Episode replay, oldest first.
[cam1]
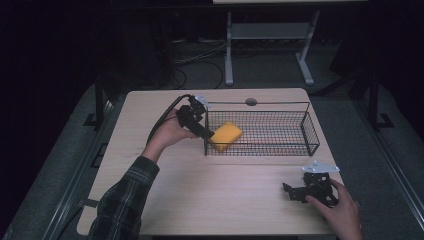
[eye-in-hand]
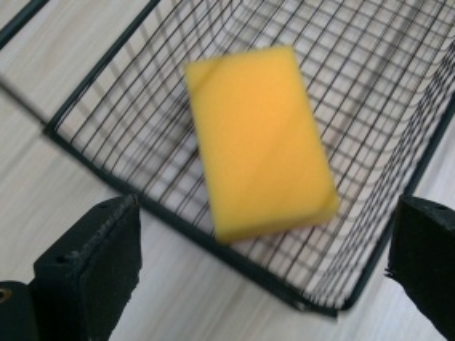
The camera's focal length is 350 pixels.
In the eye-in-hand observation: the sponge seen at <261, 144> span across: 7 centimetres
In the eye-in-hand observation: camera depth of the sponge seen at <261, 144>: 19 centimetres
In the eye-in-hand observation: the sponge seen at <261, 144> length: 11 centimetres
